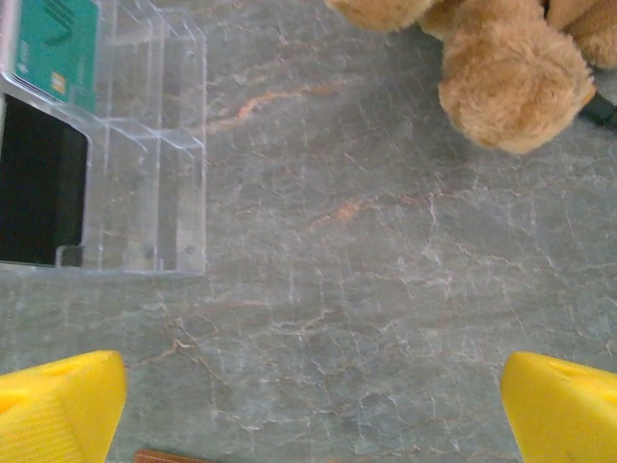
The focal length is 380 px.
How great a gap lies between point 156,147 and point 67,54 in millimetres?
81

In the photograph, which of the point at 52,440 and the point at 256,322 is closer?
the point at 52,440

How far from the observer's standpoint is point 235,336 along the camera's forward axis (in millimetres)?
262

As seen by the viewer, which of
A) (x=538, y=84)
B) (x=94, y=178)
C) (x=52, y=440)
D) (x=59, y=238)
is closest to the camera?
(x=52, y=440)

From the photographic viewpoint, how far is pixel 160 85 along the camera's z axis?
304mm

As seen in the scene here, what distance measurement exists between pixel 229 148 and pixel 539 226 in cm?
23.2

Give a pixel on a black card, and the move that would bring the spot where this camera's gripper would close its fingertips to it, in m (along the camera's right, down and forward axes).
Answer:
[40, 184], offset (-0.152, -0.059, 0.114)

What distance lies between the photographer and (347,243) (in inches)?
10.59

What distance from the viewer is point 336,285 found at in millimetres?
264

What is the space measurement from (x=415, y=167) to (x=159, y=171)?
0.194 m

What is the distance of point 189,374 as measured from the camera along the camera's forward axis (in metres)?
0.259

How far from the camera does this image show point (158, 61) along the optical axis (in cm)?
30.9

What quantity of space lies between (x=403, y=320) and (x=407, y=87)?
0.175 m

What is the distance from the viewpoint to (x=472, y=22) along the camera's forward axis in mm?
199

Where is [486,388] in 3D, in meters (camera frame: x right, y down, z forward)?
(0.114, 0.104, 0.244)

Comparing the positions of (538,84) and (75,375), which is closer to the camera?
(75,375)

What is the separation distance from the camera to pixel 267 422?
250 millimetres

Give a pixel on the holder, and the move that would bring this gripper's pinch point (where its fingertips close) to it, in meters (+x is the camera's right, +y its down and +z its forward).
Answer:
(154, 145), offset (-0.124, -0.100, 0.201)

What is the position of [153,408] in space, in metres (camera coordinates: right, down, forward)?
(-0.109, 0.123, 0.256)

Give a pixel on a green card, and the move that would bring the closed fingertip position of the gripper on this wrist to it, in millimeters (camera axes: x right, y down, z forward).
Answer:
(56, 43), offset (-156, -147, 134)
